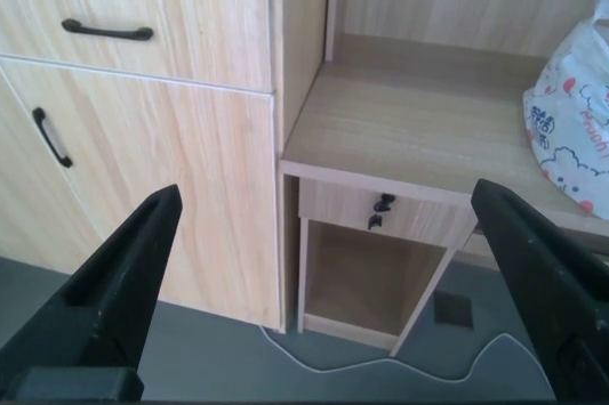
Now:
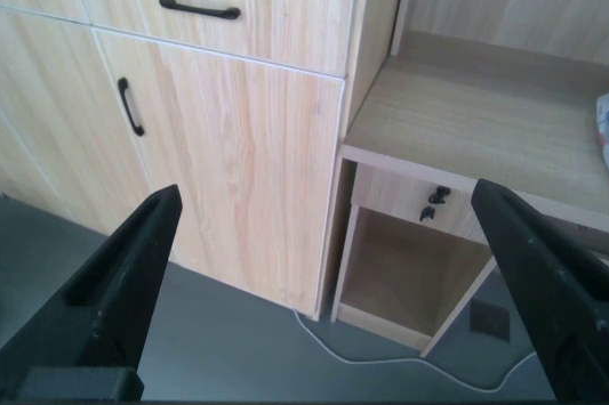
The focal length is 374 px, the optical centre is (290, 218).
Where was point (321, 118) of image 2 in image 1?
[255, 135]
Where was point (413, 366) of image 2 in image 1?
[384, 367]
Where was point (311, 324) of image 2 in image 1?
[278, 338]
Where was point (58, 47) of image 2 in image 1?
out of view
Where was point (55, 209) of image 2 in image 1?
out of view
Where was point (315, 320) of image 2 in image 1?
[282, 332]
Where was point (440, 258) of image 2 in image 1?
[399, 255]
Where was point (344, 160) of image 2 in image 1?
[285, 175]
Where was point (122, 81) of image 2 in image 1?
[38, 111]
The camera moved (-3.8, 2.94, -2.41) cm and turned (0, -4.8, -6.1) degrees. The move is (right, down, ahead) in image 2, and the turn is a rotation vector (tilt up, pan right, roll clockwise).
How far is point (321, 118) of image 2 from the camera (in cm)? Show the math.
Match in image 1: (255, 135)
Lens distortion: small
Without the rotation = (255, 135) rotated by (0, 4.8, 6.1) degrees = (295, 134)
Disparity in x = 295 - 321 = -26 px
Pixels from centre = 295 - 290 = 5 px
Depth = (focal length · move right - pixels from centre · move ahead) / disparity = (374 · (-3.8) - 5 · (-2.41)) / (-26) = (-1421.2 - (-12.05)) / (-26) = -1409.15 / (-26) = 54.2 cm
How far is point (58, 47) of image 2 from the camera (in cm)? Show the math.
Match in image 1: out of view, so can't triangulate
Depth ≈ 66.3 cm
